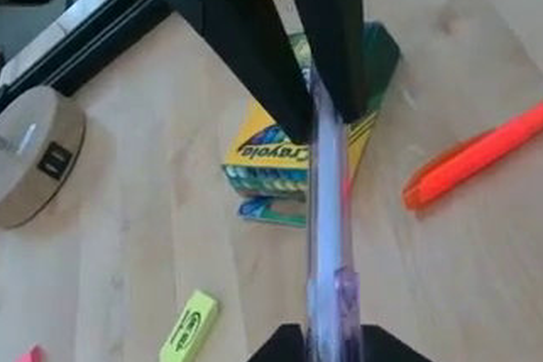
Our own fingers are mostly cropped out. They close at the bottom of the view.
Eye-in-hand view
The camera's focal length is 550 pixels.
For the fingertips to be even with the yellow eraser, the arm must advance eighteen centimetres.
